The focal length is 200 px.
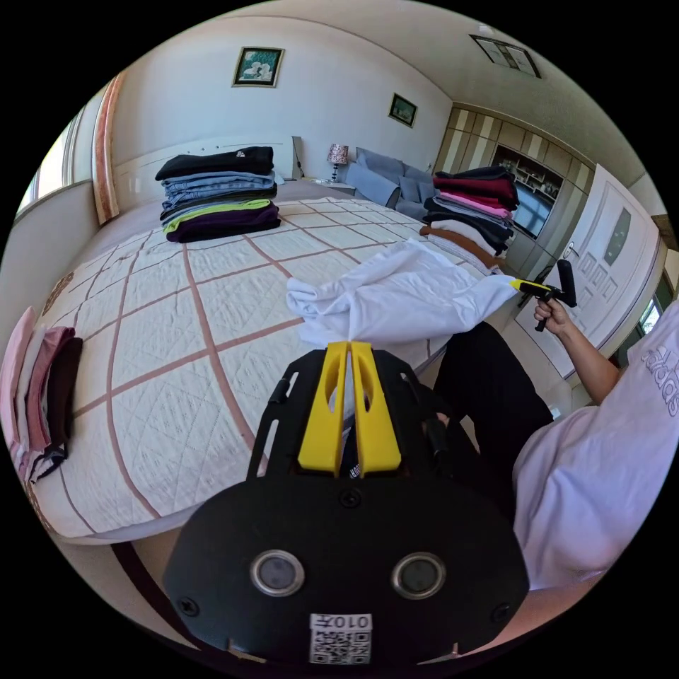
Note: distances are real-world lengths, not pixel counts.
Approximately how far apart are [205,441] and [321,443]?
179mm

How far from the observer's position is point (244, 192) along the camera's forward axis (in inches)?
16.35

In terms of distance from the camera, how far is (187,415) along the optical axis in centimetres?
16.8

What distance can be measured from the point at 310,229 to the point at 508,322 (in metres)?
1.96

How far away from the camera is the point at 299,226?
54.3 centimetres

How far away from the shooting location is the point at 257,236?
1.518 ft

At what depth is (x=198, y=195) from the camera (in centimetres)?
35.2

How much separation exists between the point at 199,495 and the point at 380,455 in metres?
0.24

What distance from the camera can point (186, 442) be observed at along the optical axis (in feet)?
0.51

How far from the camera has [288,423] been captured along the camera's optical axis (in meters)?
0.07

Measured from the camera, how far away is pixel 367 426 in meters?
0.07

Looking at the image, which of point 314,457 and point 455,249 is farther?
point 455,249

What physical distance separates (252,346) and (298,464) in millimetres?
204

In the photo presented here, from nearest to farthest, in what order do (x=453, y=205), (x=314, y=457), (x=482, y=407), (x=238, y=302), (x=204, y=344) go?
(x=314, y=457), (x=204, y=344), (x=238, y=302), (x=482, y=407), (x=453, y=205)

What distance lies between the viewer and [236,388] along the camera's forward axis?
0.658 feet

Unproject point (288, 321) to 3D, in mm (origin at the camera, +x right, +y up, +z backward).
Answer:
(-75, 35, -274)

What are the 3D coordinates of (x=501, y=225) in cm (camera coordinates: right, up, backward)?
(53.1, 40.2, -45.4)

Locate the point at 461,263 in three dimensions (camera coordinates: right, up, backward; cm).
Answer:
(41.9, 28.9, -58.4)

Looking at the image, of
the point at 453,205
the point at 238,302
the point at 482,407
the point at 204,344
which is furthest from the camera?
the point at 453,205

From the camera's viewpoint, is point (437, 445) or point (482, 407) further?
point (482, 407)

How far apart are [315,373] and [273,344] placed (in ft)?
0.55

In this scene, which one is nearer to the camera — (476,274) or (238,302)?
(238,302)

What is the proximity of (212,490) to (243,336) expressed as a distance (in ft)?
0.65
